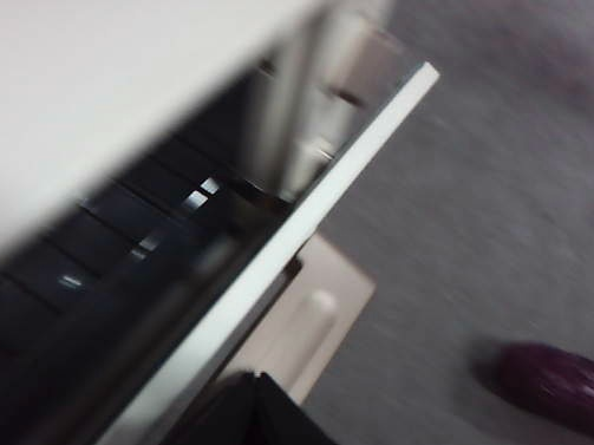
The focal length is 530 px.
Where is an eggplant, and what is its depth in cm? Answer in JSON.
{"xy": [565, 383], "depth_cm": 31.1}
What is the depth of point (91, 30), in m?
0.155
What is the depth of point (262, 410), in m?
0.110
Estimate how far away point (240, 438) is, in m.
0.099
